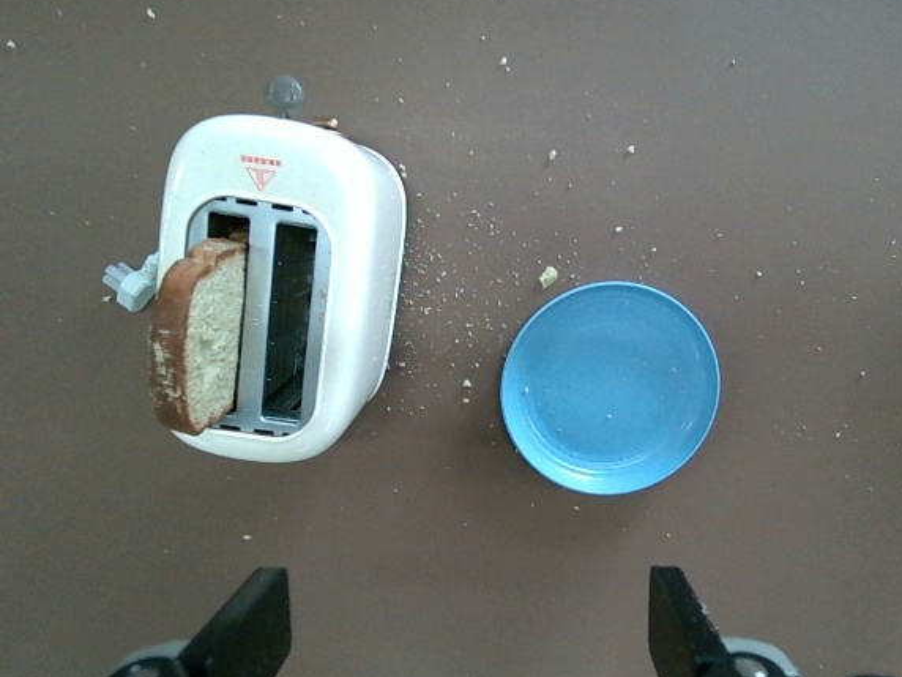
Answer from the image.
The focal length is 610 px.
[request] After going 9 cm forward, am I still short of the toast at (201, 294)? Reply YES or NO.
[reply] YES
[request] If we only count the gripper's forward direction, how far is the toaster at (317, 199) from the fingertips? (Unit: centimeters) Digits only.
[reply] 21.7
[request] How far must the end effector travel sideways and vertically to aim directly at the toast at (201, 294)? (Unit: centimeters) Digits only. Use signs: + is left and up.
[reply] 15.5, 7.7
[request] Align with the blue plate at (611, 366): left or right?
[reply] right
[request] Which side of the fingers is the toaster at (317, 199) on, and how far over? (Unit: centimeters) Digits only. Count left as positive.
[reply] 10.6
